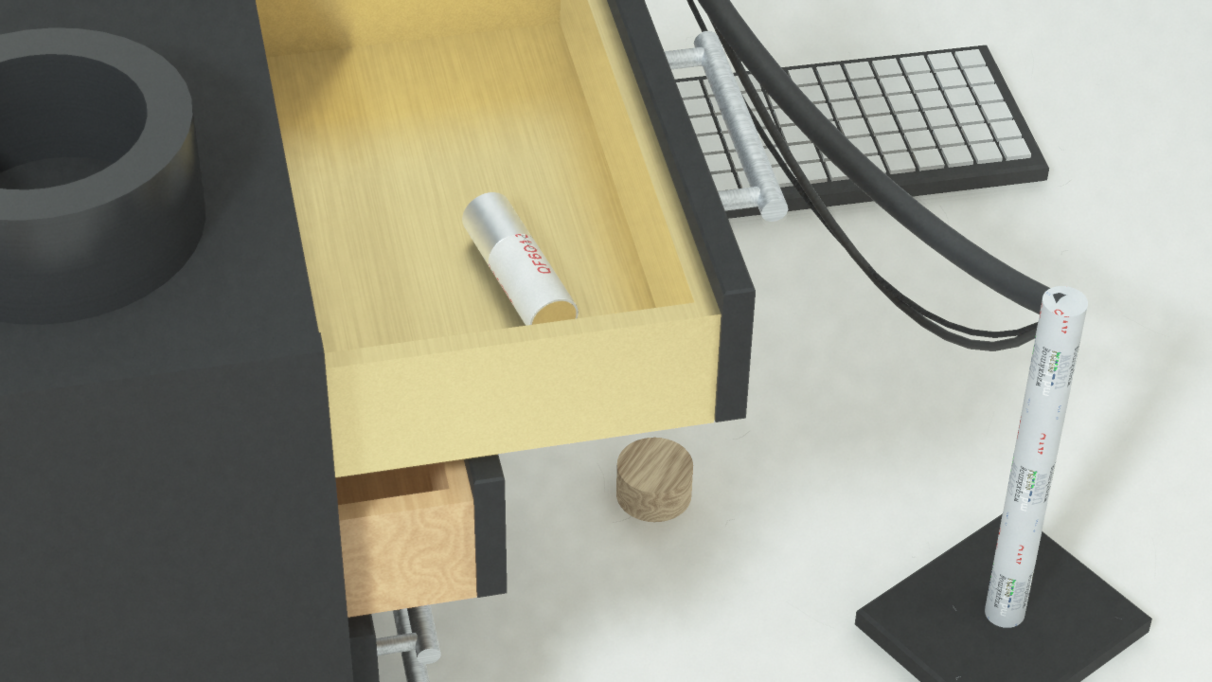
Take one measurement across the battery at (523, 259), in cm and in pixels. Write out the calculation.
True size ≈ 2.0 cm
Opposite edges: (496, 277), (539, 249)
Size in pixels = sqrt((539 - 496)^2 + (277 - 249)^2) = 51 px
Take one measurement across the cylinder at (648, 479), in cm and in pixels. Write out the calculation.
True size ≈ 4.1 cm
Opposite edges: (616, 479), (691, 479)
Size in pixels = 691 - 616 = 75 px
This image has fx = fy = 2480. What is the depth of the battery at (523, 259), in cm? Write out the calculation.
Depth = focal length * true size / size in pixels = 2480 * 2.0 / 51 = 97.3 cm
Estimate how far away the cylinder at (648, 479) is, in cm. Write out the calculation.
Depth = focal length * true size / size in pixels = 2480 * 4.1 / 75 = 135.6 cm
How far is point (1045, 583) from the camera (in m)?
1.308
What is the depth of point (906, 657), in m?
1.276
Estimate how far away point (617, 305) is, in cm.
98.8
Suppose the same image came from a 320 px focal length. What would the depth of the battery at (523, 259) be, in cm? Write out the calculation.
Depth = focal length * true size / size in pixels = 320 * 2.0 / 51 = 12.5 cm
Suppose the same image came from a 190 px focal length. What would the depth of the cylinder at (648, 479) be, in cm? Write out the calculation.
Depth = focal length * true size / size in pixels = 190 * 4.1 / 75 = 10.4 cm
